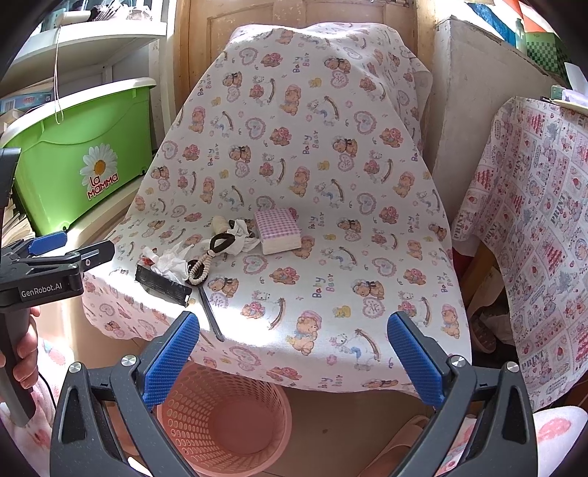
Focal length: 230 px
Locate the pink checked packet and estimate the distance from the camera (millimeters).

(x=277, y=231), 286 mm

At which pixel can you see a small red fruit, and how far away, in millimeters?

Not in view

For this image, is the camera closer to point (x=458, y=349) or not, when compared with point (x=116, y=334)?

Yes

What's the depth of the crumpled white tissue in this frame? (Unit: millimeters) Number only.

247

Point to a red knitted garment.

Red knitted garment not visible

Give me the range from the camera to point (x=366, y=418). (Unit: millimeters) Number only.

437

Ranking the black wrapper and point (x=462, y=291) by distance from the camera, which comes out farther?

point (x=462, y=291)

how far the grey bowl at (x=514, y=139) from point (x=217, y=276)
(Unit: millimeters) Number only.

Can't see any grey bowl

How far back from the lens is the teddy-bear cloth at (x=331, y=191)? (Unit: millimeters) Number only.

350

